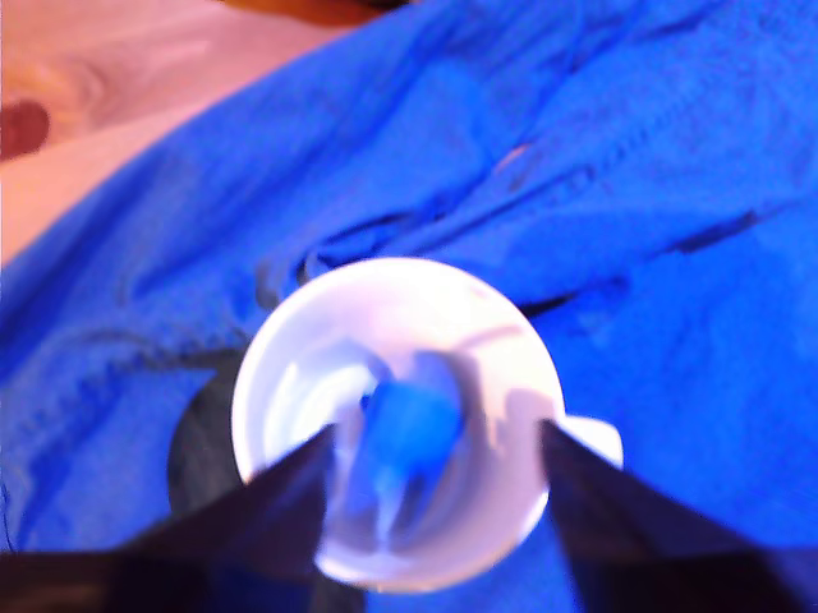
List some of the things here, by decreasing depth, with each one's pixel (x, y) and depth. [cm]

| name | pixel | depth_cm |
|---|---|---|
| blue cloth | [639, 178] | 22.8 |
| blue object | [412, 431] | 13.8 |

